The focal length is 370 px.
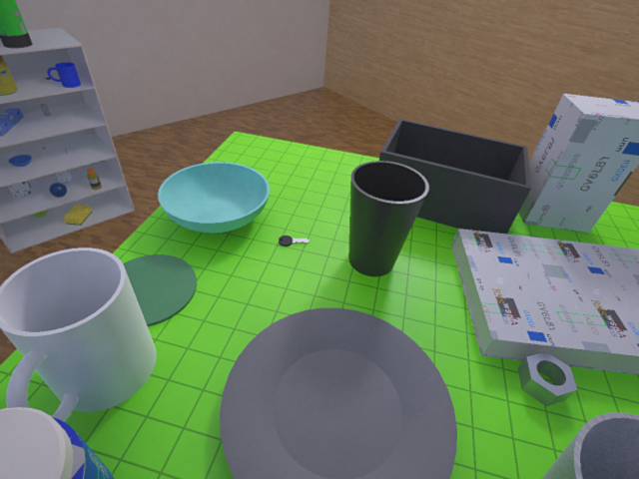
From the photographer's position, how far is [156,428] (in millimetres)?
295

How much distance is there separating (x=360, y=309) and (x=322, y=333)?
0.06 m

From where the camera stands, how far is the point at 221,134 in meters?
2.61

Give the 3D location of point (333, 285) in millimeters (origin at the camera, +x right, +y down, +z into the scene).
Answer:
(16, 53, 422)

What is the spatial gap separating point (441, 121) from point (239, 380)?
275.0 centimetres

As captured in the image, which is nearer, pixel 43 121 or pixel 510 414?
pixel 510 414

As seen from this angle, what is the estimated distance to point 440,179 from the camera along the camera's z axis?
1.587 feet

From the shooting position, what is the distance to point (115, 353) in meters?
0.28

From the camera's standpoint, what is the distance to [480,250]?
44.1 cm

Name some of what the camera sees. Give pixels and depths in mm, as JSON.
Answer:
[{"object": "cup", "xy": [382, 218], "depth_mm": 368}, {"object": "nut", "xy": [552, 373], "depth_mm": 348}, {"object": "box", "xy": [581, 162], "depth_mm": 467}, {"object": "bowl", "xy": [214, 197], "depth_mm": 525}]

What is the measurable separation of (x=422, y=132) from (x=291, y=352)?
40.0 centimetres

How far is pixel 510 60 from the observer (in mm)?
2205

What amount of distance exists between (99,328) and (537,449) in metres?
0.35

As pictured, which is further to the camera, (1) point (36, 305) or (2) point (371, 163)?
(2) point (371, 163)

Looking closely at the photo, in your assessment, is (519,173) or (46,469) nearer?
(46,469)

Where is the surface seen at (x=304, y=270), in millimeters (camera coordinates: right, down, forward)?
(-18, 37, 436)

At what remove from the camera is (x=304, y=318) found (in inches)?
14.48

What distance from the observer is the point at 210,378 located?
329 mm
